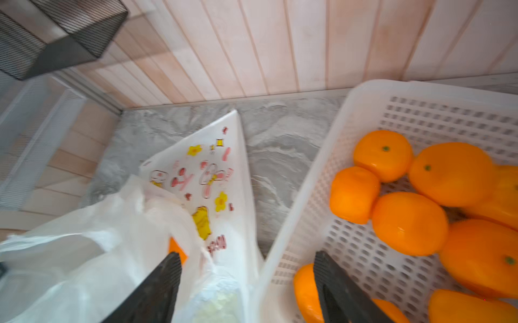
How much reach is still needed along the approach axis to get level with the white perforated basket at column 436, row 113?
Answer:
Counting only the direction the gripper points, the white perforated basket is ahead of the jaw tips by 18.7cm.
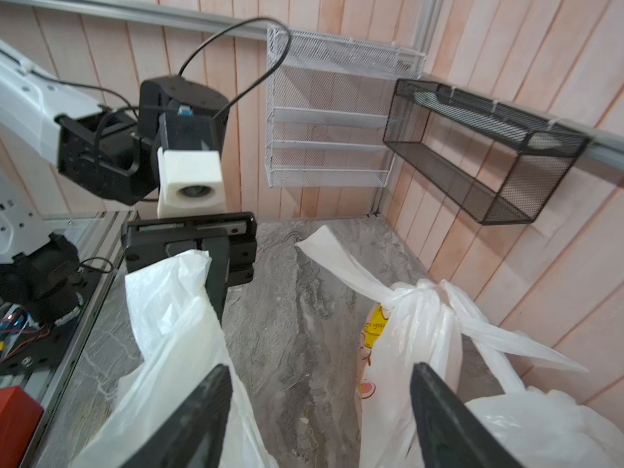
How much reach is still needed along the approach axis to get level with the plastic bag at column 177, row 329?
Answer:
Counting only the direction the gripper points, the plastic bag at column 177, row 329 is ahead of the jaw tips by 5.3cm.
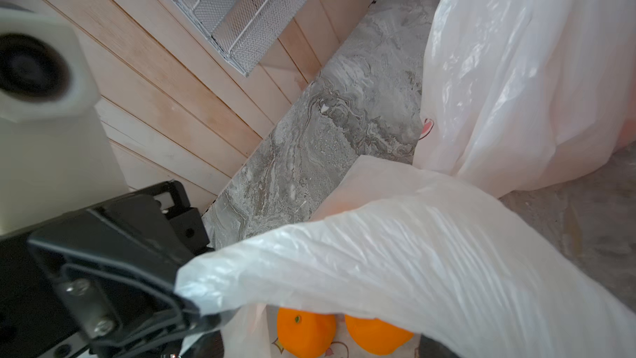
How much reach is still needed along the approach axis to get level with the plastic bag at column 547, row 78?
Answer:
Counting only the direction the gripper points, the plastic bag at column 547, row 78 is ahead of the jaw tips by 10.1cm.
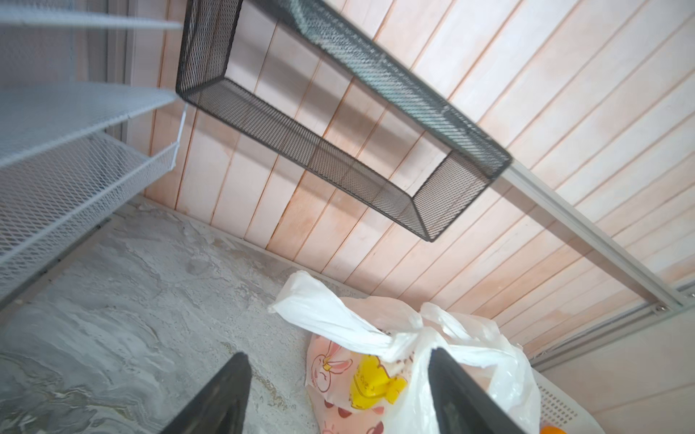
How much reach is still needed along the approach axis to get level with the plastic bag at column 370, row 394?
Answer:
Counting only the direction the gripper points, the plastic bag is ahead of the jaw tips by 9.6cm.
